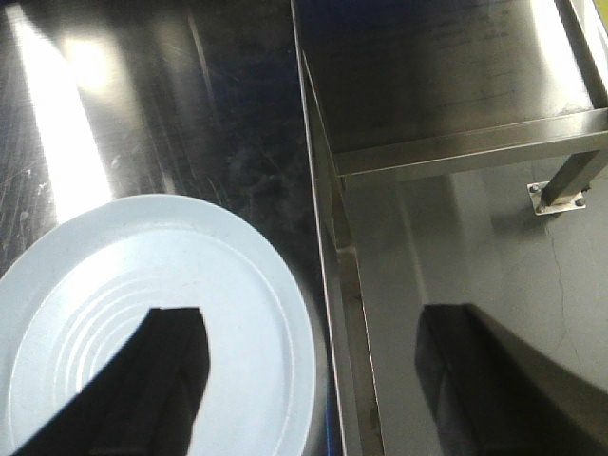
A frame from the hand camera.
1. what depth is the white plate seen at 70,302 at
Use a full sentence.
Relative to the camera, the white plate seen at 70,302 sits at a depth of 26.2 centimeters.
